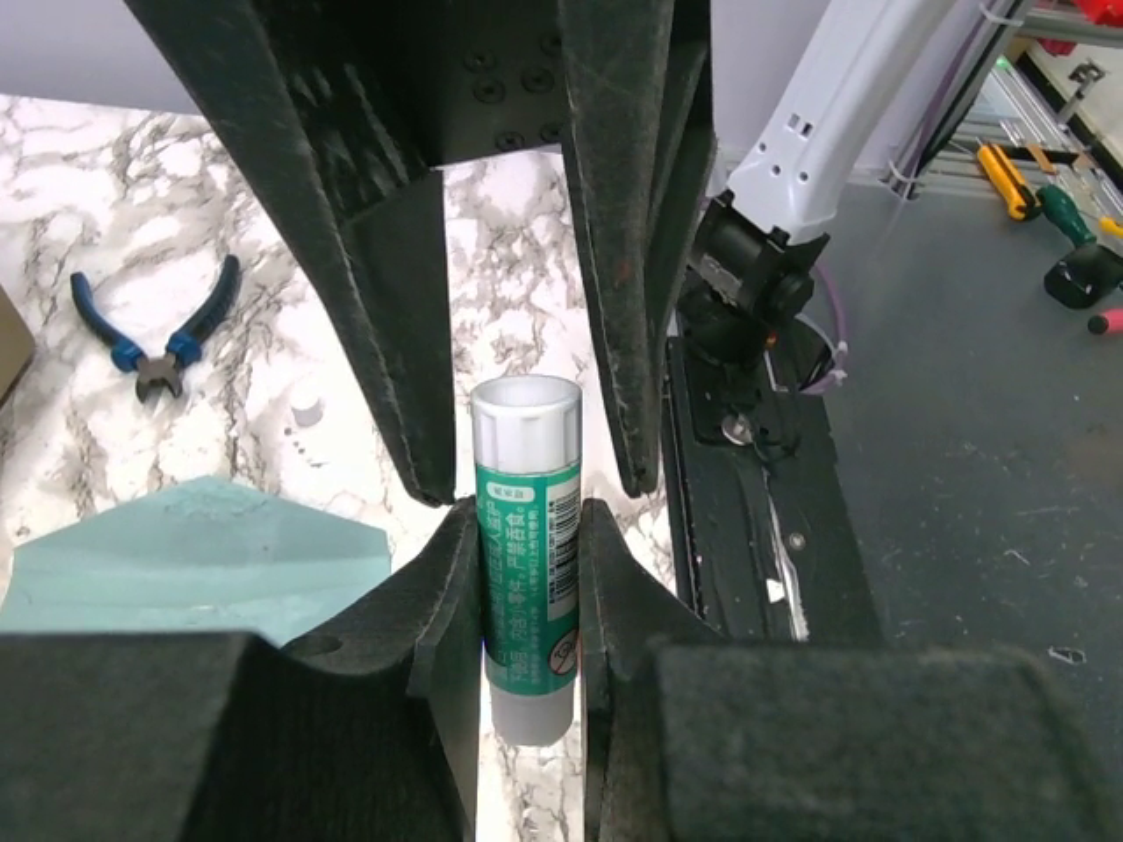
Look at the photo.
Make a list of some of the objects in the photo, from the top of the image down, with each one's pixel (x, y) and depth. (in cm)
1. yellow utility knife: [1022, 204]; 75.5 cm
2. green screwdriver: [1058, 207]; 75.6 cm
3. cardboard box: [16, 341]; 46.9 cm
4. blue pliers: [183, 348]; 49.6 cm
5. white plastic cap: [306, 400]; 50.7 cm
6. white plastic cap: [523, 425]; 11.3 cm
7. light green paper: [204, 553]; 42.6 cm

